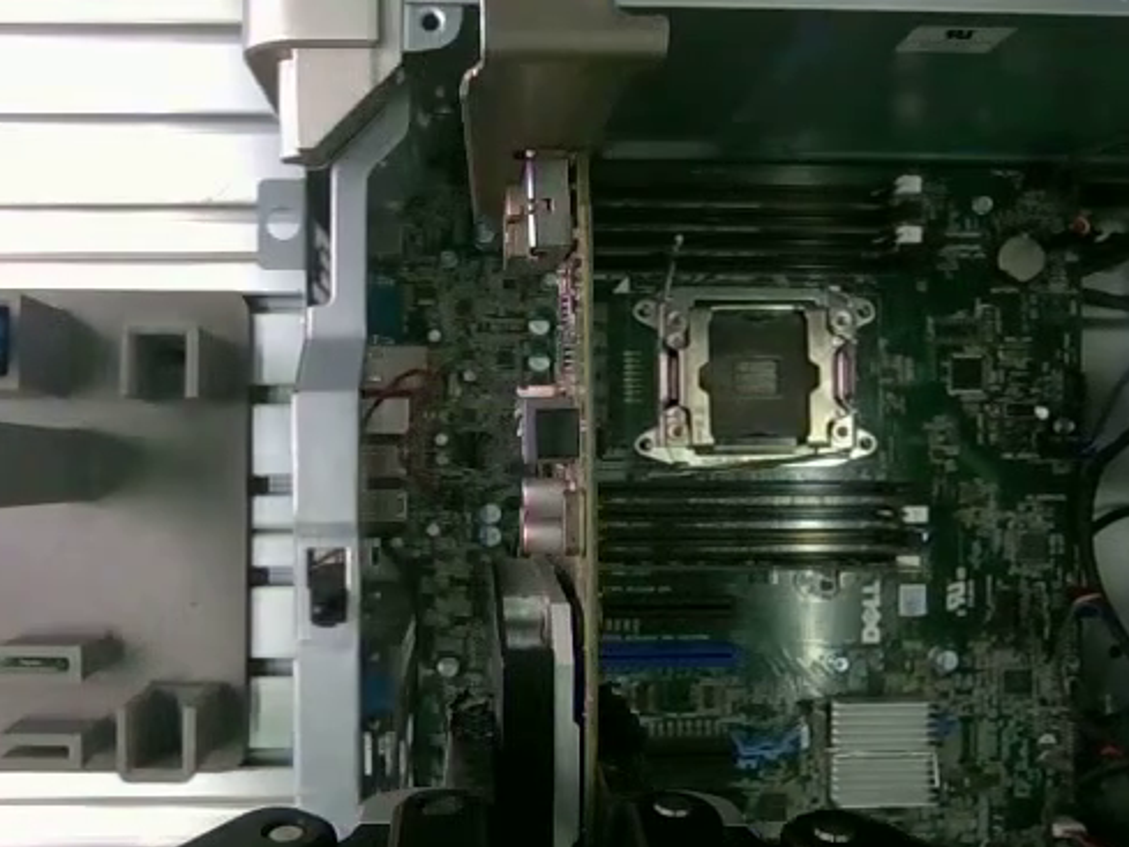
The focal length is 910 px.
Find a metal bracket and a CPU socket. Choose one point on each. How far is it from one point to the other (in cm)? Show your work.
Metal bracket: pixel (576, 28), depth ~ 11.6 cm
CPU socket: pixel (756, 361), depth ~ 38.2 cm
Offset in the image plane ~ 9.9 cm
Depth offset = 38.2 - 11.6 = 26.6 cm
Total distance = sqrt(offset in the image plane**2 + depth offset**2) = sqrt(9.9**2 + 26.6**2) = 28.4 cm
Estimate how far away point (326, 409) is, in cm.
23.0
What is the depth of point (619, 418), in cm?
38.2
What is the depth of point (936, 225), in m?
0.39
